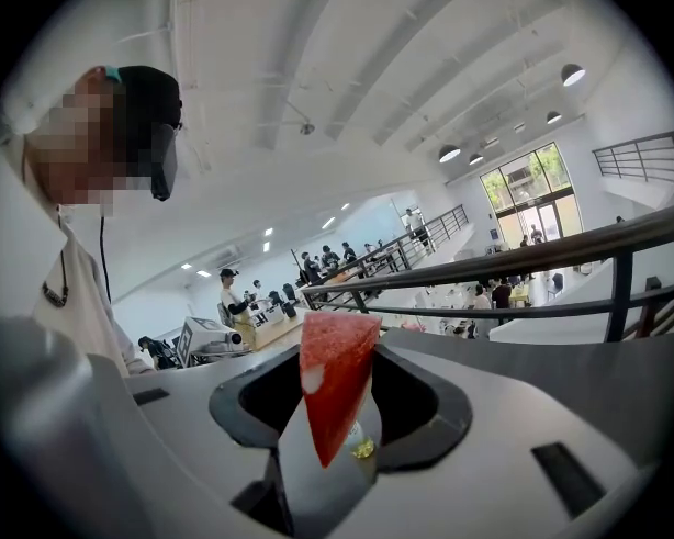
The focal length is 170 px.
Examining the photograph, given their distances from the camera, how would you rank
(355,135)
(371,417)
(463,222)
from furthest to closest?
(463,222) > (355,135) > (371,417)

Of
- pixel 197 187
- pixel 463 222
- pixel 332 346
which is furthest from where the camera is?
pixel 463 222

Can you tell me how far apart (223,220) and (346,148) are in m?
3.024

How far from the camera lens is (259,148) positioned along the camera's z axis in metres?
2.375

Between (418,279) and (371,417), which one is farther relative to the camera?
(418,279)

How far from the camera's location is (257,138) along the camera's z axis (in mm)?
2149

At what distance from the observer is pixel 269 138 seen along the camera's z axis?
2271 mm

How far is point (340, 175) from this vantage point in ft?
10.654

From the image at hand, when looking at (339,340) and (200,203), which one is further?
(200,203)

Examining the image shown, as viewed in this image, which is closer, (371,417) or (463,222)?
(371,417)

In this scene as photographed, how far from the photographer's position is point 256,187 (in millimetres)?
2500

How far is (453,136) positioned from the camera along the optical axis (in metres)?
3.563

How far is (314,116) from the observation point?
2.286 metres

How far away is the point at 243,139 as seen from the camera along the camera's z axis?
6.616ft

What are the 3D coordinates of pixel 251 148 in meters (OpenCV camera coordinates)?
(-1.453, -2.048, 2.284)

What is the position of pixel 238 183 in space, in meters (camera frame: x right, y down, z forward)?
(-1.642, -1.424, 2.368)

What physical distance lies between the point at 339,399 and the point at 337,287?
1.378 metres

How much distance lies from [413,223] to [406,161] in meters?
1.864

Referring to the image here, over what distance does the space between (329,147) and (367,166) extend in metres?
0.986

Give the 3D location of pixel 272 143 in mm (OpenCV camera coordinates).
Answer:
(-1133, -2208, 2399)

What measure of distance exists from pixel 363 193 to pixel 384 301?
7.908 ft

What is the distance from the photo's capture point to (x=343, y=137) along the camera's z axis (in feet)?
10.112

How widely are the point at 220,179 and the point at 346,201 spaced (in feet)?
7.886
